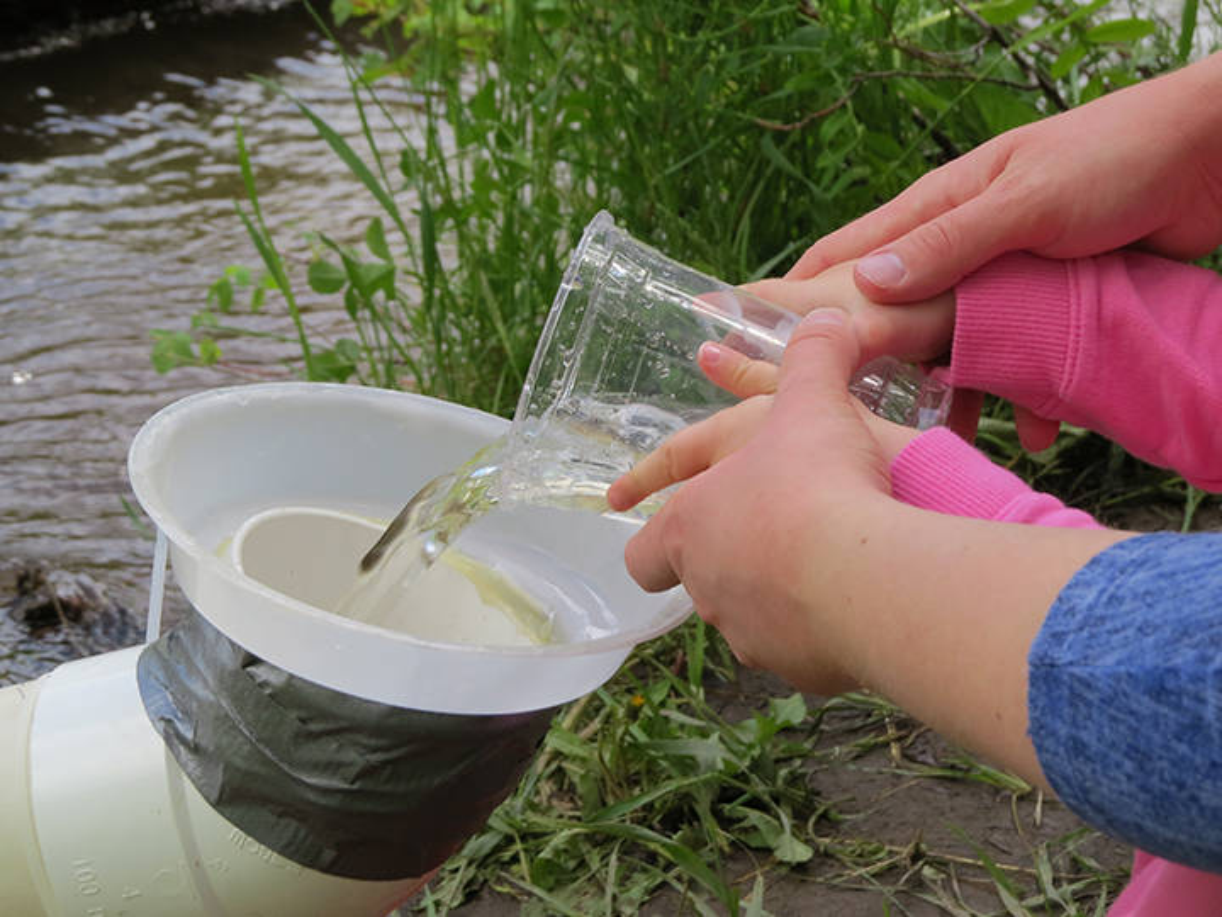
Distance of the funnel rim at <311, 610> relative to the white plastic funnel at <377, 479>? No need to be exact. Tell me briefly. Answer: Best guess: 154 mm.
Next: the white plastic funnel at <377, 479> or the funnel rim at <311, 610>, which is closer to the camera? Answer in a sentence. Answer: The funnel rim sits closer.
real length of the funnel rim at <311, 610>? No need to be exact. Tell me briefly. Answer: About 171 mm.
